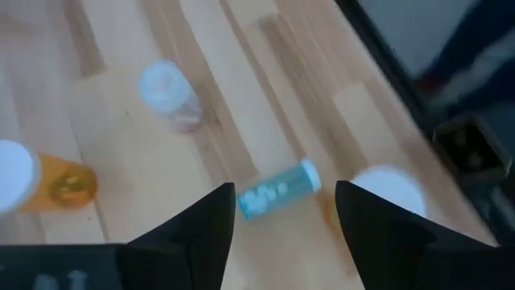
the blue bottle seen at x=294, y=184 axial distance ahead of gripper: 76 millimetres
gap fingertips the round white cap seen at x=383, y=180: 69 millimetres
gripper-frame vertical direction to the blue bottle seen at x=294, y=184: down
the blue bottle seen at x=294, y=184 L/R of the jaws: right
